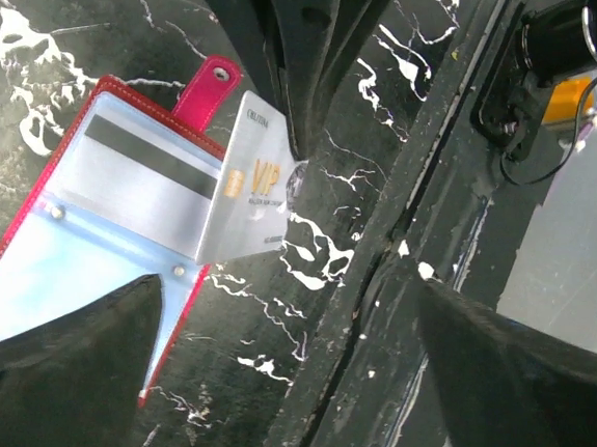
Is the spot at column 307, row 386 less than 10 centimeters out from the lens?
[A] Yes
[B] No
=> B
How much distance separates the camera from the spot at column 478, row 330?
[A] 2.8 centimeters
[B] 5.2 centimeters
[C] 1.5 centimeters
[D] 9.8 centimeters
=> D
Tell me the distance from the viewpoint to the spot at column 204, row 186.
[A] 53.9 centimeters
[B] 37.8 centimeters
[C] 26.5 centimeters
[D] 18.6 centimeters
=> C
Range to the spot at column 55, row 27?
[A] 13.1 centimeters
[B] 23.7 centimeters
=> B
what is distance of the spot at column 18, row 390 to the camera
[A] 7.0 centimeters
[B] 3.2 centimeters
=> A
